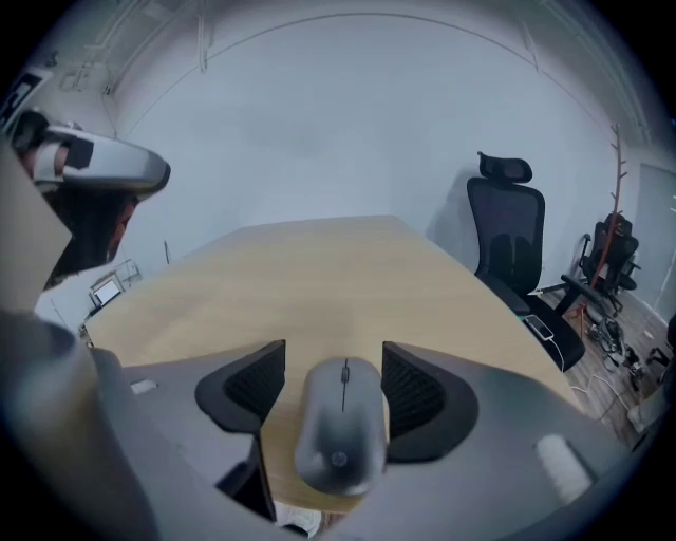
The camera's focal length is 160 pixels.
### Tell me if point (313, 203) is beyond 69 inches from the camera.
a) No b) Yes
a

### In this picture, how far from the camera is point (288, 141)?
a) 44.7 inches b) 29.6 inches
b

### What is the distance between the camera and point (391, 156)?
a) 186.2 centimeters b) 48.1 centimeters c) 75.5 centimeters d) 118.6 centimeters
c

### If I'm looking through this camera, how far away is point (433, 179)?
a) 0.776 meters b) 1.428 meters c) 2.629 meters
a

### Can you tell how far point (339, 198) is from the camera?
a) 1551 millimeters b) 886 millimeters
b

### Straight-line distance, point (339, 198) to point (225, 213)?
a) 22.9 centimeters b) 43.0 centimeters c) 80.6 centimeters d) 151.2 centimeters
c

